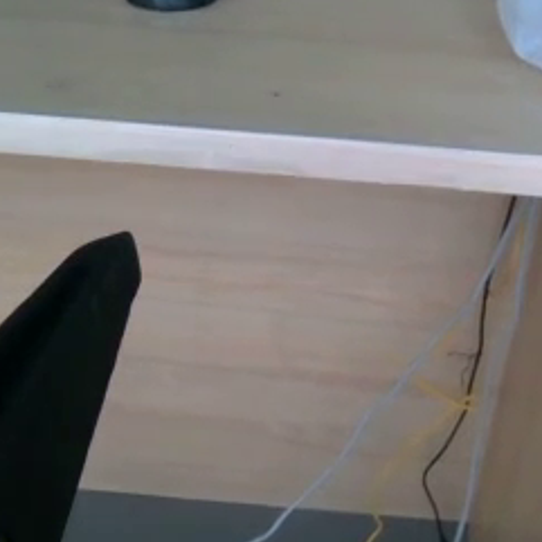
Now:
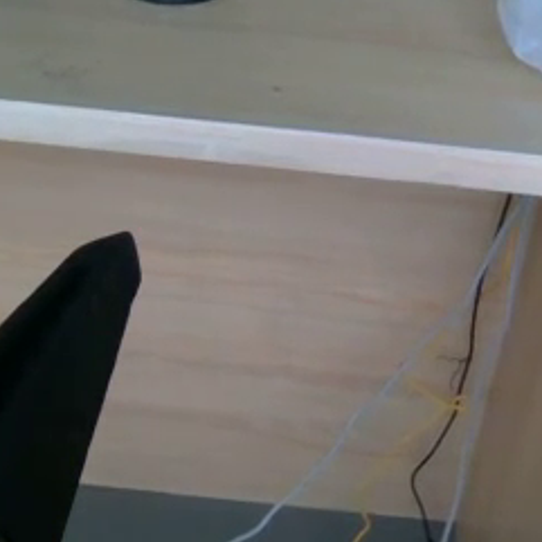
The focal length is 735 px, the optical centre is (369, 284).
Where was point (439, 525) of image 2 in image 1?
[452, 525]
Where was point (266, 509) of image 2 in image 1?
[278, 512]
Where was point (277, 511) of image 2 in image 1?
[289, 514]
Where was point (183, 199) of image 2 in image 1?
[187, 204]
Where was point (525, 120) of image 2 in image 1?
[527, 120]
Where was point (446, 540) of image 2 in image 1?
[459, 540]
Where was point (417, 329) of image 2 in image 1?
[425, 329]
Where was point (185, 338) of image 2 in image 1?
[193, 343]
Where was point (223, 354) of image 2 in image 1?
[231, 358]
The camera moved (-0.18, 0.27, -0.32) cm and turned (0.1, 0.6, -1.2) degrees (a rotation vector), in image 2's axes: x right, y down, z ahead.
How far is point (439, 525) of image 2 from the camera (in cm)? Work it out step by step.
Same point in image 1: (452, 525)
Lens distortion: small
Corrected for the turn = (452, 525) rotated by (-0.1, -0.6, 1.2) degrees = (439, 528)
Parallax in y = 528 − 525 = 3 px, too small to triangulate
Estimated depth ≈ 112.7 cm
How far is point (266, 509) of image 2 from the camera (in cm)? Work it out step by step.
Same point in image 1: (278, 512)
Lens distortion: small
Corrected for the turn = (278, 512) rotated by (-0.1, -0.6, 1.2) degrees = (265, 512)
Parallax in y = 512 − 509 = 3 px, too small to triangulate
Estimated depth ≈ 114.5 cm
